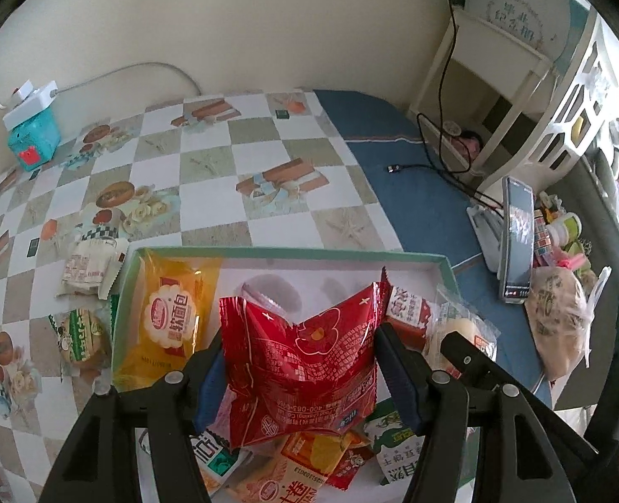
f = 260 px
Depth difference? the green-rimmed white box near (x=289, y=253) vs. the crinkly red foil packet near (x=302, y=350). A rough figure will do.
about 118mm
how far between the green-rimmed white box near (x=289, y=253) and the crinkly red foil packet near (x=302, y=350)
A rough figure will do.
about 124mm
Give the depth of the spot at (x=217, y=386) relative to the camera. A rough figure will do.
about 78mm
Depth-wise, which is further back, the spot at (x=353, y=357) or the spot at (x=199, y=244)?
the spot at (x=199, y=244)
